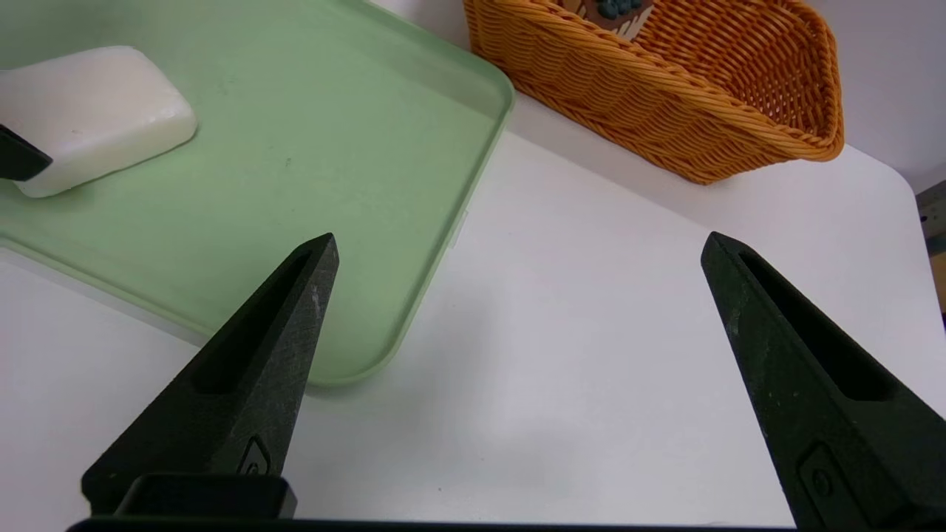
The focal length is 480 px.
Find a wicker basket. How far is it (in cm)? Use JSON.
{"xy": [711, 94], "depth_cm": 29.3}
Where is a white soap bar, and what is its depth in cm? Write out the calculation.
Position in the image: (93, 106)
Edge pixels: (80, 53), (111, 171)
Apparent size = √((111 − 80)² + (171 − 53)²) = 122 px
Actual size ≈ 6.5 cm
Distance = focal length × actual size / apparent size = 480 × 6.5 / 122 = 25.6 cm
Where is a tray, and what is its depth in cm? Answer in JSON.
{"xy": [352, 111], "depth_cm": 31.8}
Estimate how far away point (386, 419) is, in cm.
23.6
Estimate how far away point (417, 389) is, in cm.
24.7
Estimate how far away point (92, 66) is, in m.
0.247
